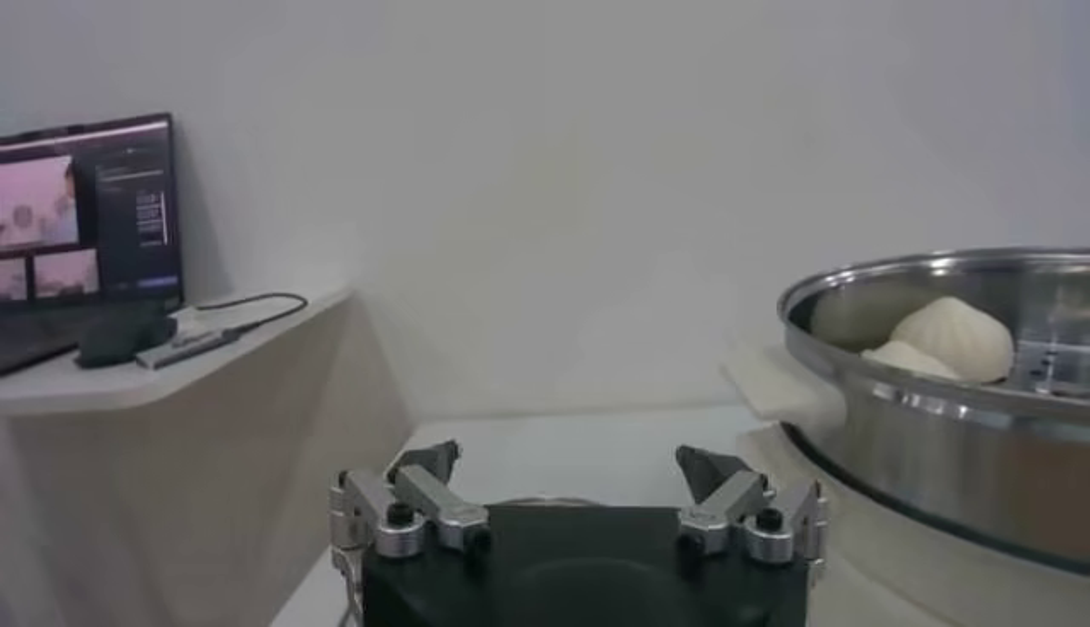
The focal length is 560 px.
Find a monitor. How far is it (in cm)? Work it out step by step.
Position in the image: (89, 196)
Opposite edges: (87, 124), (91, 302)
Apparent size = √((91 - 87)² + (302 - 124)²) = 178 px
Physical size ≈ 24.3 cm
Depth = focal length · physical size / apparent size = 560 · 24.3 / 178 = 76.4 cm
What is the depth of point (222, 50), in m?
0.718
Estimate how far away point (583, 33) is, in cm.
64.7
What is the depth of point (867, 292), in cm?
42.5
